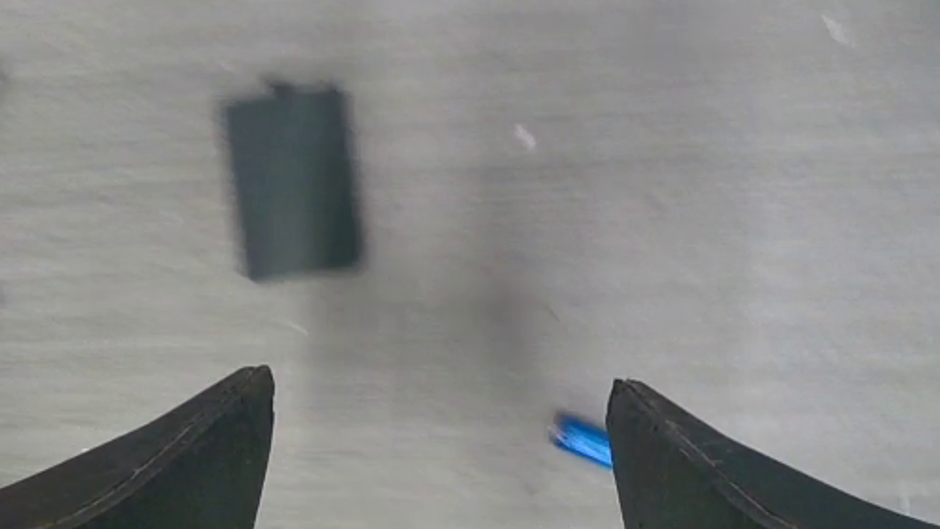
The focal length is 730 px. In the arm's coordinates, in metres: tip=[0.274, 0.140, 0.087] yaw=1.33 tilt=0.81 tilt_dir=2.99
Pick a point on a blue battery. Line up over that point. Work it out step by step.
Blue battery: at (580, 440)
Spot straight below the gripper: (466, 345)
Error right in the image ≈ 0.035 m
Error up in the image ≈ -0.028 m
Image right, in the arm's axes = (cos(yaw), sin(yaw)) = (cos(1.33), sin(1.33)) = (0.238, 0.971)
Image up, in the arm's axes = (-sin(yaw), cos(yaw)) = (-0.971, 0.238)
Move = error right · image right + error up · image up = 0.035 · (0.238, 0.971) + (-0.028) · (-0.971, 0.238) = (0.036, 0.027) m
Target = tip + move = (0.274, 0.140) + (0.036, 0.027) = (0.310, 0.167) m
Distance to move = √(0.036² + 0.027²) = 0.045 m
Lined up to begin with (within 0.02 m)? 0.045 ≥ 0.02, so no
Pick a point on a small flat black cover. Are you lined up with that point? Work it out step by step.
Small flat black cover: at (294, 206)
Spot straight below the gripper: (466, 345)
Error right in the image ≈ -0.053 m
Error up in the image ≈ 0.043 m
Image right, in the arm's axes = (cos(yaw), sin(yaw)) = (cos(1.33), sin(1.33)) = (0.238, 0.971)
Image up, in the arm's axes = (-sin(yaw), cos(yaw)) = (-0.971, 0.238)
Move = error right · image right + error up · image up = -0.053 · (0.238, 0.971) + 0.043 · (-0.971, 0.238) = (-0.054, -0.041) m
Target = tip + move = (0.274, 0.140) + (-0.054, -0.041) = (0.220, 0.099) m
Distance to move = √((-0.054)² + (-0.041)²) = 0.068 m
Lined up (within 0.02 m)? 0.068 ≥ 0.02, so no
